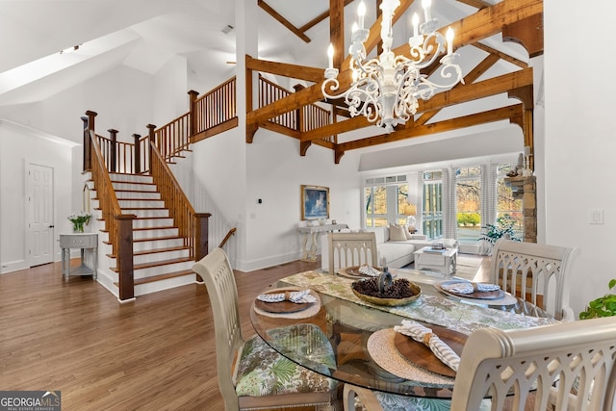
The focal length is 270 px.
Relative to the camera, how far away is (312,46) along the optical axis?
717cm

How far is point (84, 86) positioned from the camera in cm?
669

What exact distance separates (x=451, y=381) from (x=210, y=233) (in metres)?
5.68

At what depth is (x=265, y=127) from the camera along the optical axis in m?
5.41

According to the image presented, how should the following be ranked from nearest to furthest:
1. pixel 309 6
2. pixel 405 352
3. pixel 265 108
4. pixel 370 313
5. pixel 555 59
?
pixel 405 352 < pixel 370 313 < pixel 555 59 < pixel 265 108 < pixel 309 6

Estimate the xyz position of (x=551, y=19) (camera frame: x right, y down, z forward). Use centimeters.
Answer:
(189, -145, 209)

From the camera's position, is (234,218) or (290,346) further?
(234,218)

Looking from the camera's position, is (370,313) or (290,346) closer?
(290,346)

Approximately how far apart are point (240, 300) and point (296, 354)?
2612mm

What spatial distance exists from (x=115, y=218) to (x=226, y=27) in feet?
16.4

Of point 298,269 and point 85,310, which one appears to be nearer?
point 85,310

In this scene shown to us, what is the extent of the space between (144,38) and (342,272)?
7.88 m

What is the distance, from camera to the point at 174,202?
4.89 meters

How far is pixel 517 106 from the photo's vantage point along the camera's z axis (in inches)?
200

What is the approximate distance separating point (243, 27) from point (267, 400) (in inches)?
235

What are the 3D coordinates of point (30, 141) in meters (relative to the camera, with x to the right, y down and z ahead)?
(-5.63, -1.29, 5.45)

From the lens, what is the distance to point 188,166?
20.6 feet

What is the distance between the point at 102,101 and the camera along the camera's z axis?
278 inches

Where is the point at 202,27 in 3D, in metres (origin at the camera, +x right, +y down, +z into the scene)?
(-2.39, -4.05, 6.11)

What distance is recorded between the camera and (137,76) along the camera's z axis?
308 inches

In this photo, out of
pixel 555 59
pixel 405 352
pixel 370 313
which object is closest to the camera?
pixel 405 352

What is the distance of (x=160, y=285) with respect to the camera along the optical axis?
385 cm

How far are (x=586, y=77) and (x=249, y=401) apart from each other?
118 inches
